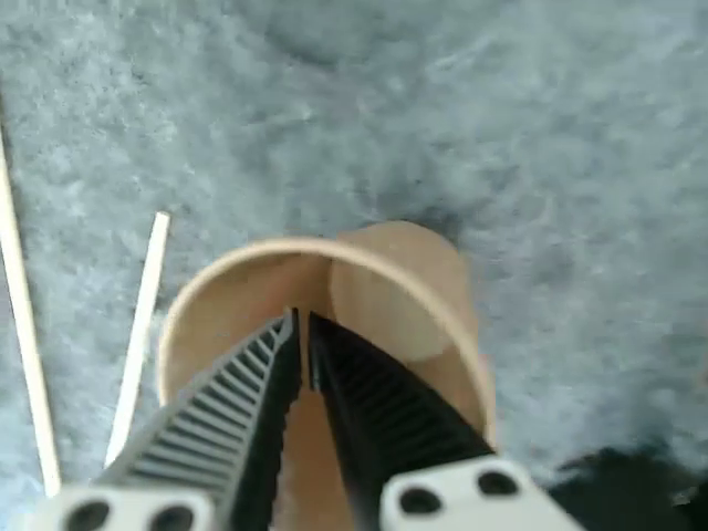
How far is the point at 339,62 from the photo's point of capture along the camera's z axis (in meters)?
0.158

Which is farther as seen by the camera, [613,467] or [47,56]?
[613,467]

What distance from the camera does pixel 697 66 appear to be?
0.156 metres

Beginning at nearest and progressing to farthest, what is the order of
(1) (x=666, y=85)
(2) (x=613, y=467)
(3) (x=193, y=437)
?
(3) (x=193, y=437), (1) (x=666, y=85), (2) (x=613, y=467)

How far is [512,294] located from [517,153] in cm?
5.3

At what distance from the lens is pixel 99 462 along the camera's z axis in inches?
8.95

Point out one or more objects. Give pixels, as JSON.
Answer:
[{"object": "brown paper cup", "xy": [401, 301]}]

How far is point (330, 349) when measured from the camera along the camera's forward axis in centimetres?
11.8

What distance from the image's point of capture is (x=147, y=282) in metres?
0.189

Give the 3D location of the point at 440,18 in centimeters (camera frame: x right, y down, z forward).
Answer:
(2.7, -7.6, 15.2)

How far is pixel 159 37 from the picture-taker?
15.6 centimetres

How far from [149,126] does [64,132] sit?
30 millimetres

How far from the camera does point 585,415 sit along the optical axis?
210 millimetres

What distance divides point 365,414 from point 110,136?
0.439 ft

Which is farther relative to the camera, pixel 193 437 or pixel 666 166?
pixel 666 166

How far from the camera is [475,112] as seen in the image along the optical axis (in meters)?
0.163

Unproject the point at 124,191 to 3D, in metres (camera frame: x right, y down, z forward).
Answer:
(-0.081, -0.027, 0.177)

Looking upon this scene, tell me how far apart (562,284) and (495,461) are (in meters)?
0.125
